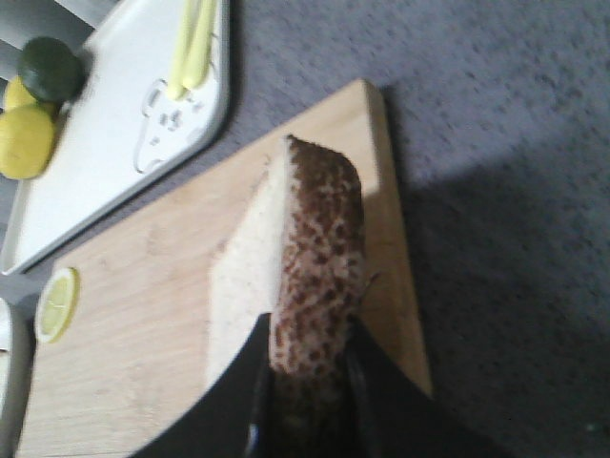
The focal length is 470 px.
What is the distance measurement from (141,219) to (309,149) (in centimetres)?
25.8

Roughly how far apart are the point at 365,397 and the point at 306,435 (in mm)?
13

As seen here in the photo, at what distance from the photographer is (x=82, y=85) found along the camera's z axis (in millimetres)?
568

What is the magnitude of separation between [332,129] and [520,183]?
0.092 meters

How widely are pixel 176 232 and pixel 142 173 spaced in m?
0.119

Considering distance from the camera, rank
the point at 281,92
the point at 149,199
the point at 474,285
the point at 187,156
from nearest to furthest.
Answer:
1. the point at 474,285
2. the point at 281,92
3. the point at 187,156
4. the point at 149,199

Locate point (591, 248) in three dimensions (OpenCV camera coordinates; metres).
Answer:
(0.094, 0.010, 0.153)

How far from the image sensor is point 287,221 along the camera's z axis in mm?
89

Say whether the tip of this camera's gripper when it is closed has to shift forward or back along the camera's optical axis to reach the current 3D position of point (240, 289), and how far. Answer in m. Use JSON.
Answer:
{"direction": "forward", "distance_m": 0.062}

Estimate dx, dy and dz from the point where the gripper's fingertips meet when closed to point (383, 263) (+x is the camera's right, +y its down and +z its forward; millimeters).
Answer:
(29, -14, 70)

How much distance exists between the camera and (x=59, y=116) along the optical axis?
58.6 centimetres

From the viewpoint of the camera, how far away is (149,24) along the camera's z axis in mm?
494

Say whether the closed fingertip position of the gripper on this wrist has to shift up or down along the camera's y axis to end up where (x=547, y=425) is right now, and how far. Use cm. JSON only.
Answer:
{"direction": "down", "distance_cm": 3.2}

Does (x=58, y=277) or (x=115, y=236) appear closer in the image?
(x=115, y=236)

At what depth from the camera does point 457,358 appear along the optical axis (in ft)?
0.557

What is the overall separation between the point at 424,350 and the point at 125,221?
246 mm

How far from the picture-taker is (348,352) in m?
0.091

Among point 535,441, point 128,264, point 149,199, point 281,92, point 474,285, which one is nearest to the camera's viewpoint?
point 535,441

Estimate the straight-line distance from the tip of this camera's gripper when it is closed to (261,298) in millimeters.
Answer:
43

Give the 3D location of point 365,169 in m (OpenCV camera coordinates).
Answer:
(0.028, -0.022, 0.208)

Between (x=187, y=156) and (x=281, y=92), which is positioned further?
(x=187, y=156)

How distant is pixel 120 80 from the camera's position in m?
0.495

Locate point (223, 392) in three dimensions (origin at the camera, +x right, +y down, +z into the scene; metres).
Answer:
(-0.013, 0.029, 0.080)

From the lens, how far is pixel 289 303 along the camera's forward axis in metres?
0.083

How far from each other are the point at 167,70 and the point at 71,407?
0.284m

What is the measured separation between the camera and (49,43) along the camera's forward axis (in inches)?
21.46

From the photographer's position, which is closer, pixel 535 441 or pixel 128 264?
pixel 535 441
